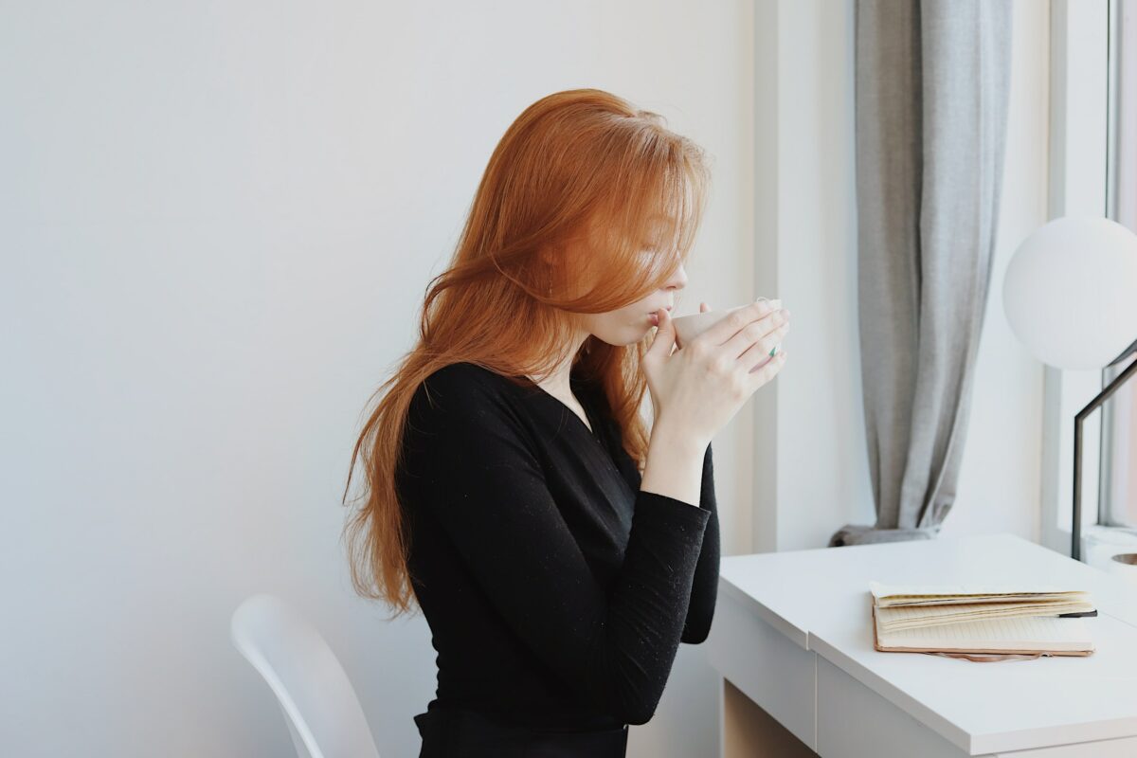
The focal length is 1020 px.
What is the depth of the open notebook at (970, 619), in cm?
115.5
